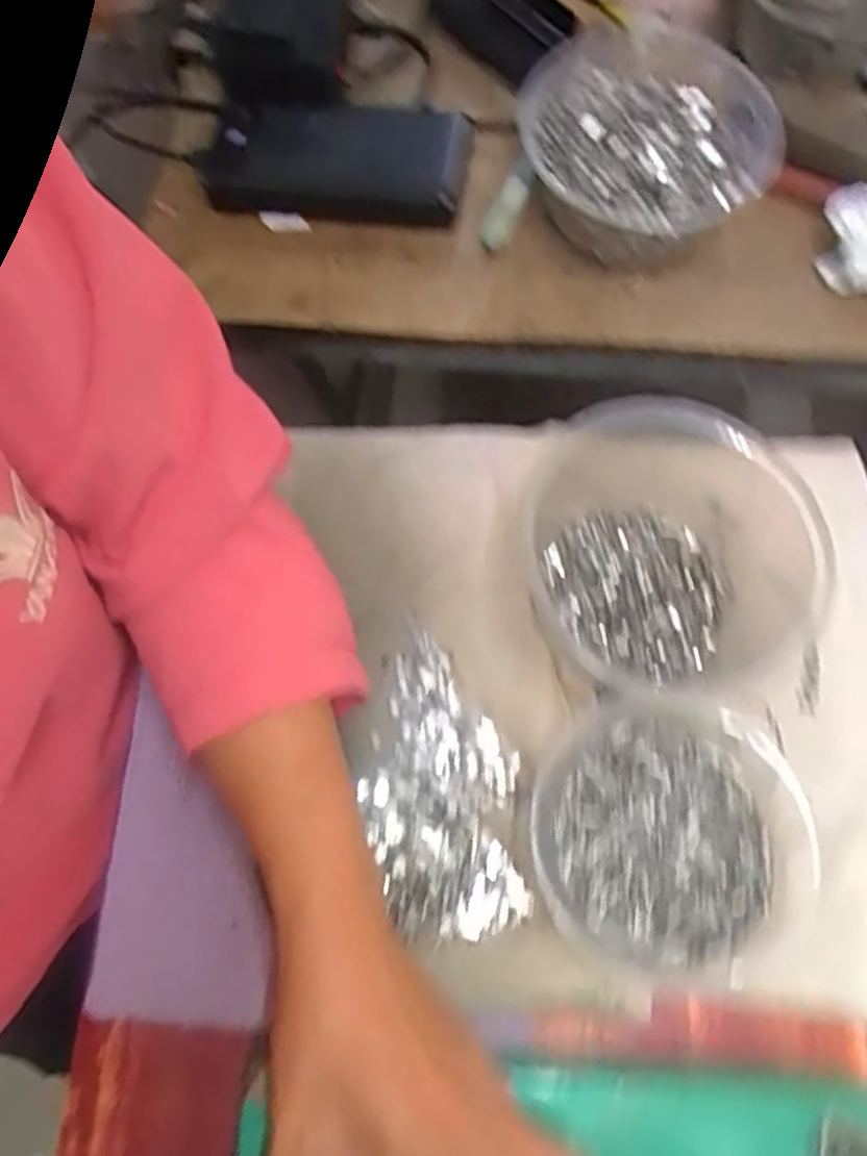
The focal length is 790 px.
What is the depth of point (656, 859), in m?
0.342
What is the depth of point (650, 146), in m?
0.431
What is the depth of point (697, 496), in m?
0.359
